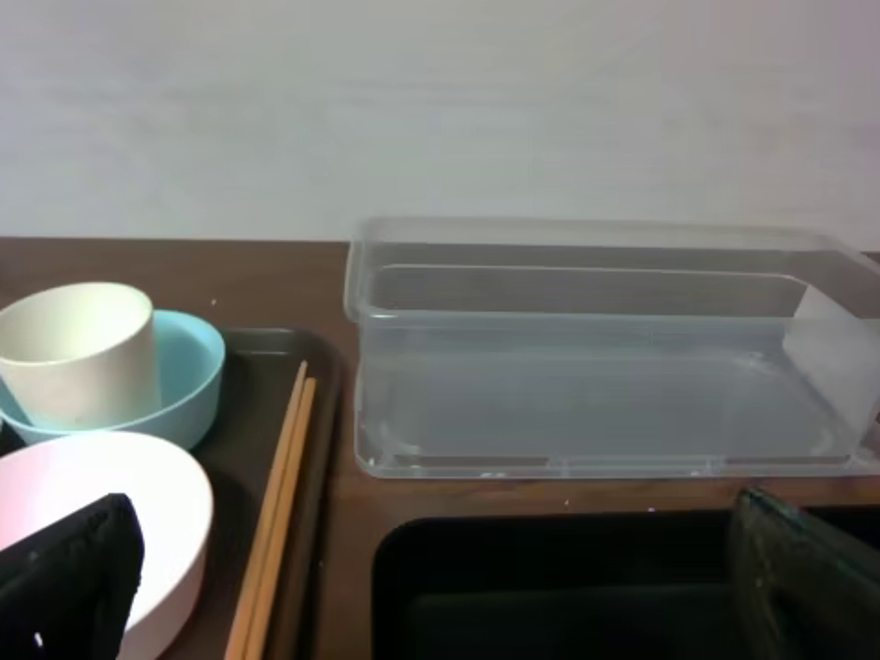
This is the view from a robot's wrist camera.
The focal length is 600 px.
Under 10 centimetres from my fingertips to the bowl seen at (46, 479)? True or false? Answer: False.
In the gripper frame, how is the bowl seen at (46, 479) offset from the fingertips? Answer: 16.8 centimetres left / 9.9 centimetres down / 13.8 centimetres forward.
